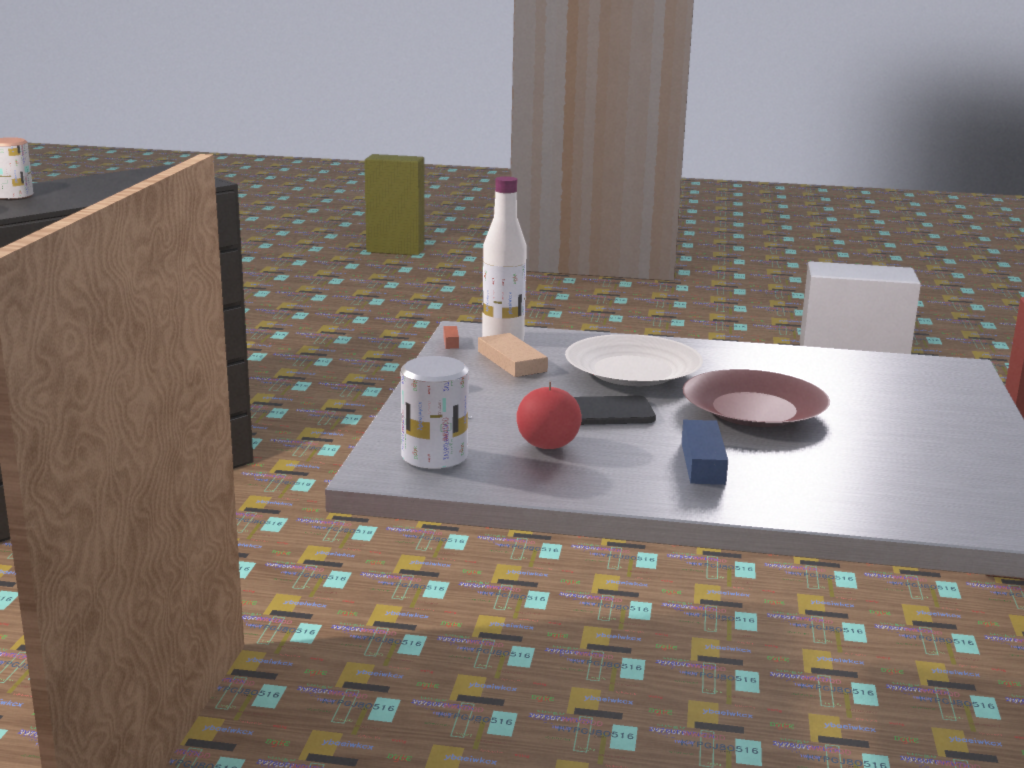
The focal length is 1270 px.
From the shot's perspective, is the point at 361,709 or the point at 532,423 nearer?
the point at 532,423

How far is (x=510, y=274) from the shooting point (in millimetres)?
1750

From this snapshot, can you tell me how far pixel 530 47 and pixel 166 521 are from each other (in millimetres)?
2693

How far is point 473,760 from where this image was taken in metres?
1.892

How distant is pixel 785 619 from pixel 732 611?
95 mm

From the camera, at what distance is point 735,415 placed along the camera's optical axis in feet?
5.084

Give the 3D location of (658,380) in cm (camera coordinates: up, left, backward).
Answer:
(0.4, -18.7, -161.1)

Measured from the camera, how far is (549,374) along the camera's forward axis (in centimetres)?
168.1

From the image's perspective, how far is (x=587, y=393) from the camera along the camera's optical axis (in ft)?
5.313

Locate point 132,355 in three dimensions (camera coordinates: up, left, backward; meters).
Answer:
(0.037, 0.494, -1.649)

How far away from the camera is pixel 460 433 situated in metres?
1.389

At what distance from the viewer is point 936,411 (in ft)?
5.206

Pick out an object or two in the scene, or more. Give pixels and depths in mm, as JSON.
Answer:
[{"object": "plate", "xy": [756, 397], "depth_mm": 1608}, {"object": "box", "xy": [513, 354], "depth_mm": 1688}]

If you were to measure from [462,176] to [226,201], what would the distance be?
3295 mm

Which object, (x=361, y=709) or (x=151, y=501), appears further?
(x=361, y=709)

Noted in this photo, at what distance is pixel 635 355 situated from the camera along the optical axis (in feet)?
5.727

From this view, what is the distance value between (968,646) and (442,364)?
4.245 ft

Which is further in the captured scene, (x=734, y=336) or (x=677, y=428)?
(x=734, y=336)
